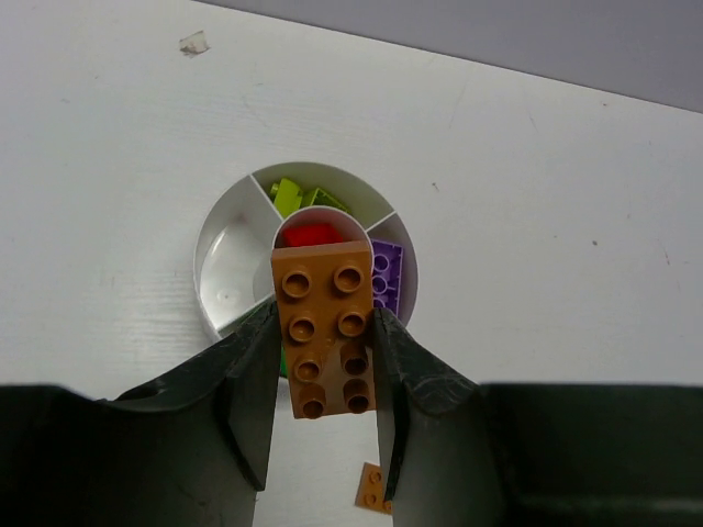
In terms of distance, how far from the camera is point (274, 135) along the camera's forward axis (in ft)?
1.309

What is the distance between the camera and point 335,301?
0.141 m

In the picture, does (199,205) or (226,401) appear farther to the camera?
(199,205)

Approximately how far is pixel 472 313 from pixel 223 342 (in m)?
0.344

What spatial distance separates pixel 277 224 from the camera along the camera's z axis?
0.287m

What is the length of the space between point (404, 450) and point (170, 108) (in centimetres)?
38.2

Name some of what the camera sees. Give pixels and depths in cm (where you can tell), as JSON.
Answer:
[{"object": "small clear scrap", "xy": [194, 43]}, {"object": "purple brick", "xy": [386, 273], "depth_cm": 30.8}]

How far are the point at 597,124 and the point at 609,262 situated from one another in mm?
186

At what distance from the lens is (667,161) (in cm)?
56.6

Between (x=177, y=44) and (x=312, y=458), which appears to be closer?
(x=312, y=458)

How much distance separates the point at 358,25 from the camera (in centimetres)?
45.0

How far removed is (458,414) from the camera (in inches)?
1.65

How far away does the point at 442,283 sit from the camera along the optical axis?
0.412 metres

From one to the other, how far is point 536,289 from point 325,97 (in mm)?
291

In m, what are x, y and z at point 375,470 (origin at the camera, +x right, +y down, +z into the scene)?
(0.025, 0.160, 0.339)

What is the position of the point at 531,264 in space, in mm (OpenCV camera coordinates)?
(197, -4, 451)

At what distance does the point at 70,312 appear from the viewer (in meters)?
0.312

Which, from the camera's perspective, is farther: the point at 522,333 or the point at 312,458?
the point at 522,333
